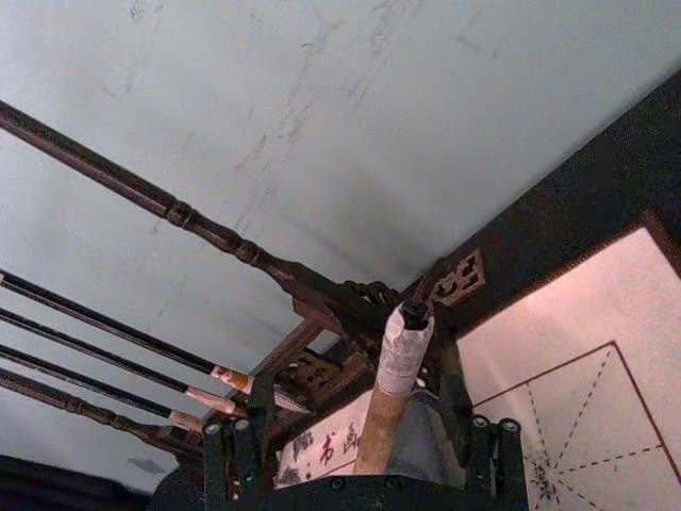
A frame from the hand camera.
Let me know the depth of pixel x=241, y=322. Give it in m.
0.468 m from the camera.
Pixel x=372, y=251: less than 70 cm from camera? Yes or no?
Yes.
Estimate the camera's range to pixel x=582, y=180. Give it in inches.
Close to 10.7 in.
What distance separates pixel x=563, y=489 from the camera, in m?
Approximately 0.190 m.
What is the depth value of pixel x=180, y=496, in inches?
The depth is 27.0 in.
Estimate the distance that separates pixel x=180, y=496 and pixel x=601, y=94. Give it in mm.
Close to 784 mm.
